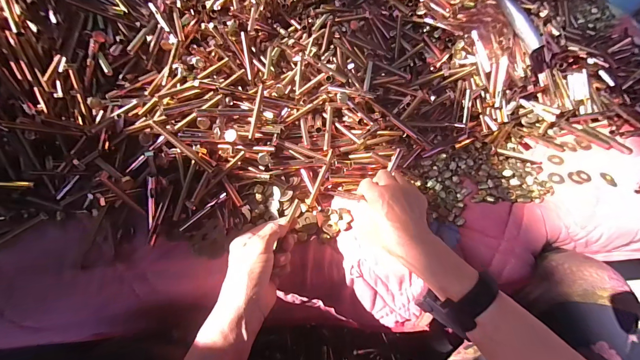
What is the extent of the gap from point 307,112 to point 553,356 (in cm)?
42.4

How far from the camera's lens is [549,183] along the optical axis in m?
0.465

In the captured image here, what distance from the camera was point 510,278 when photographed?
378mm

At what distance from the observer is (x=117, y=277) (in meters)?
0.350

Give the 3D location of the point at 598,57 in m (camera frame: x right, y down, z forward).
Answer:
(0.558, -0.246, 0.563)

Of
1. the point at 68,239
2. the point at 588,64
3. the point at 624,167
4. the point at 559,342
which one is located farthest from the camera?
the point at 588,64

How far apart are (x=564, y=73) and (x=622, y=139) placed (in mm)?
162

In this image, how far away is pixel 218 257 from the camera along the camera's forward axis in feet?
1.244

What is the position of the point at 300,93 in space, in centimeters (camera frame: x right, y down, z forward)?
(-3.3, -14.8, 47.9)

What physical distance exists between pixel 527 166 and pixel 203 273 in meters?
0.550

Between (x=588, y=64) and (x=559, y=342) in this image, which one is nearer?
(x=559, y=342)

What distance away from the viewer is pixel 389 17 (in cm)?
58.1

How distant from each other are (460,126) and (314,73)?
0.274 meters

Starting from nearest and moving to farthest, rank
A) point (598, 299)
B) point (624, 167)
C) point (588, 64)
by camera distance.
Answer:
point (598, 299)
point (624, 167)
point (588, 64)

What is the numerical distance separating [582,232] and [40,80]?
0.836 meters

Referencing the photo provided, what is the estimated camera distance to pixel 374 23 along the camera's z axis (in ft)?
1.905

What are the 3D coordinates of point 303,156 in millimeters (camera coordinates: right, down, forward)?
(-26, -37, 448)

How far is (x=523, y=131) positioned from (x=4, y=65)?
83.4 centimetres

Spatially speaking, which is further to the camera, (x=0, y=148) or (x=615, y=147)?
(x=615, y=147)

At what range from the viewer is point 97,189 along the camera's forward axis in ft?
1.204

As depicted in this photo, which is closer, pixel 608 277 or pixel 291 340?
pixel 608 277

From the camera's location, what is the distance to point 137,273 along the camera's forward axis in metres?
0.359

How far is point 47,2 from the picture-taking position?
0.399 m
